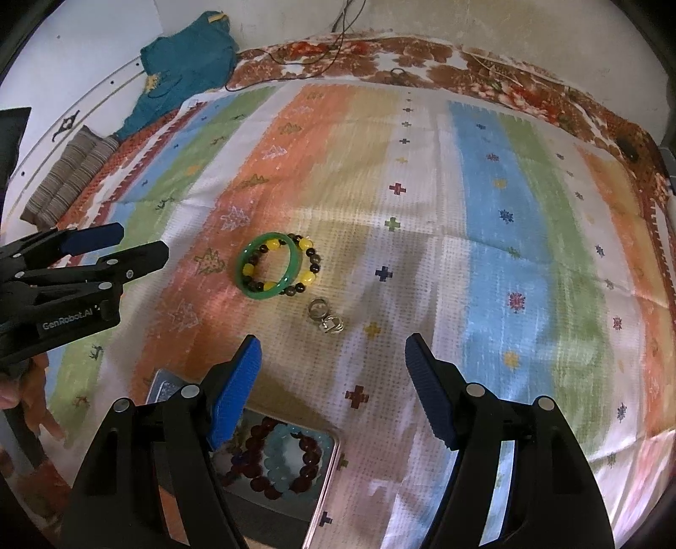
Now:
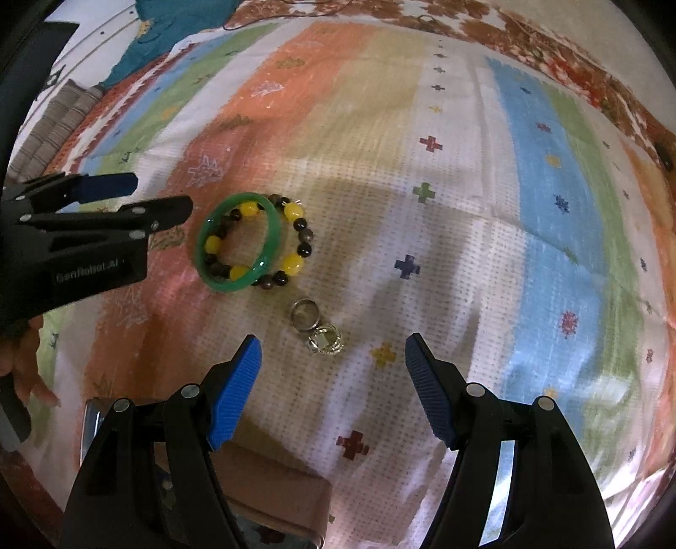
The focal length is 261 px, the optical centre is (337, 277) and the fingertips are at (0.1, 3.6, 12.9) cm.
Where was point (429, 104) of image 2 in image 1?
[397, 156]
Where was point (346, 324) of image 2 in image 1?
[345, 313]
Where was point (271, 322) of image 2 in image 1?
[295, 316]
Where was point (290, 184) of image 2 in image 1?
[301, 226]
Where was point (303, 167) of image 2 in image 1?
[309, 213]
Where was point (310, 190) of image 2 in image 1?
[315, 230]
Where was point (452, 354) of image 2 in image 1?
[419, 325]
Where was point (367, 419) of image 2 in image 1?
[365, 375]
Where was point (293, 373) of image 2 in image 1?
[312, 348]
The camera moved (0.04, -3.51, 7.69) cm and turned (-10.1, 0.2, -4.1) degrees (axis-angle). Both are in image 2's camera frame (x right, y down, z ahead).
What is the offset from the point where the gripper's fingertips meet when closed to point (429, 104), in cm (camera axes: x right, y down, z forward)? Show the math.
In image 1: (397, 156)
Lens distortion: too large to triangulate
Depth by eye ≈ 19.8 cm
Right of the camera ≈ 8.8 cm
Down from the camera ≈ -16.7 cm
Offset = (right, down, depth) - fingertips = (8.8, -16.7, 19.8) - (0.1, 3.6, 12.9) = (8.7, -20.3, 6.9) cm
Is that point where the fingertips would close? no
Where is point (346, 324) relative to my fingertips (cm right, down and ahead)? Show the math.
In image 1: (345, 313)
Lens distortion: small
With the camera's turn undone = (345, 313) rotated by (10.1, -0.2, 4.1) degrees = (343, 267)
Disparity in y = 267 - 324 = -57 px
Pixels from centre = 267 - 277 = -10 px
Depth = (focal length · move down - pixels from centre · move ahead) / disparity = (261 · (-3.51) - (-10) · 7.69) / (-57) = (-916.11 - (-76.9)) / (-57) = -839.21 / (-57) = 14.7 cm
Right of the camera = (x - centre x) · depth / focal length = (346 - 337) · 14.7 / 261 = 0.5 cm
Down from the camera = (y - centre y) · depth / focal length = (324 - 277) · 14.7 / 261 = 2.6 cm
Offset = (right, down, depth) - fingertips = (0.5, 2.6, 14.7) - (0.1, 3.6, 12.9) = (0.4, -1.0, 1.8) cm
Is that point where the fingertips would close? no
